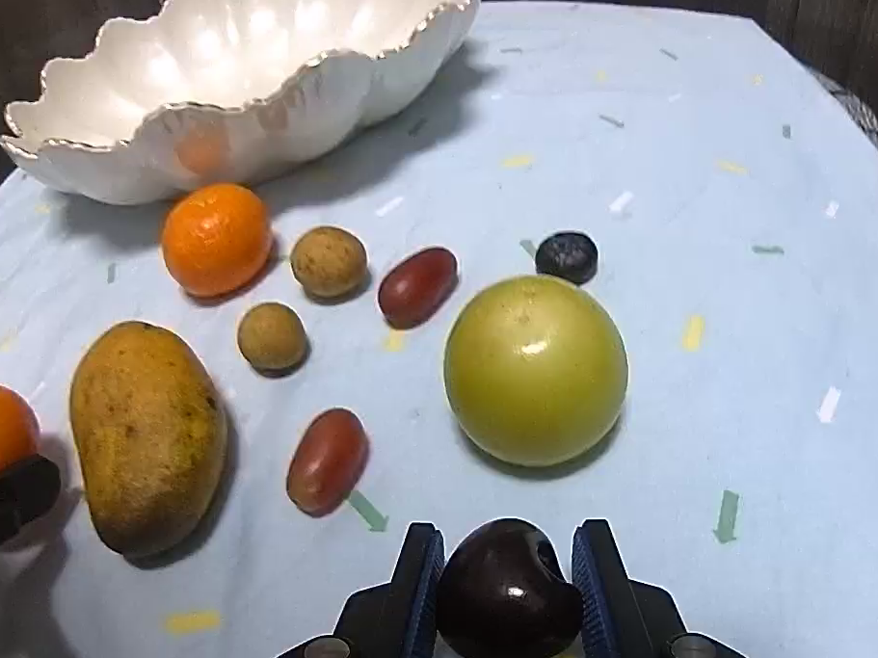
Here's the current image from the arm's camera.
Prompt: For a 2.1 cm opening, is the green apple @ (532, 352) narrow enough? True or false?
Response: False.

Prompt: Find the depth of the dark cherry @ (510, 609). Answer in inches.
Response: Around 4.0 in.

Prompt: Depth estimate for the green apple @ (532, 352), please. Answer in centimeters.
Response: Around 13.4 cm.

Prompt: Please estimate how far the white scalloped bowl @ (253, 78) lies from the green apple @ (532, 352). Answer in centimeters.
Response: Around 33.5 cm.

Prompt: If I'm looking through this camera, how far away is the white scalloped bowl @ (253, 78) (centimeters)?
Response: Around 33.7 cm.

